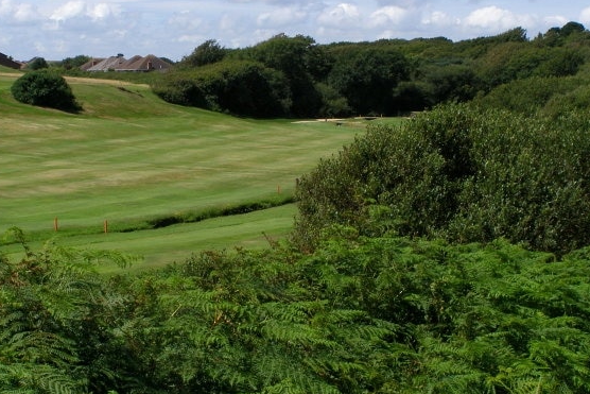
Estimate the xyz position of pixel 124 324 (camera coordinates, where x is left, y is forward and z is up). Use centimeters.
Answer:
(110, 522, -82)

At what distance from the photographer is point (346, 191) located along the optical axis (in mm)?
15068

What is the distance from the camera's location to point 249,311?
5794 mm

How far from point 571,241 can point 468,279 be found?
24.3 ft

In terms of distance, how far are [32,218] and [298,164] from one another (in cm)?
2176

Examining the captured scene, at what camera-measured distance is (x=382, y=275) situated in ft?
21.9

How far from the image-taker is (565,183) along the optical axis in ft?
46.8

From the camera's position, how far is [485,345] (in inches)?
218

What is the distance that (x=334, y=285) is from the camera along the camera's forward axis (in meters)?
6.71

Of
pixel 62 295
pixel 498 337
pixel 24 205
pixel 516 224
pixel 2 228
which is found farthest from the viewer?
pixel 24 205

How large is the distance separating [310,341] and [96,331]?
1372mm

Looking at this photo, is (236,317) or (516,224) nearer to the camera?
(236,317)

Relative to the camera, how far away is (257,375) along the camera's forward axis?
4977mm

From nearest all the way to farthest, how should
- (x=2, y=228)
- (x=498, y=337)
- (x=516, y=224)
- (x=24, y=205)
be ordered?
1. (x=498, y=337)
2. (x=516, y=224)
3. (x=2, y=228)
4. (x=24, y=205)

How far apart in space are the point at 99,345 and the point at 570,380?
3.02m

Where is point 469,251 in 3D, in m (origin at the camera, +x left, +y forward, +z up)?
(-1.96, 9.14, -0.61)

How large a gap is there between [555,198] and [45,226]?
57.2ft

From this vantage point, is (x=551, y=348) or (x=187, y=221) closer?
(x=551, y=348)

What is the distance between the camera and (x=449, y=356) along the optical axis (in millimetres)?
5609

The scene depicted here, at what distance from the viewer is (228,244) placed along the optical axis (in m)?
22.4

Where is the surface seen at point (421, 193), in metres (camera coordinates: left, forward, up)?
(-2.18, 13.98, 0.06)

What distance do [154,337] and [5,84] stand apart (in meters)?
71.5
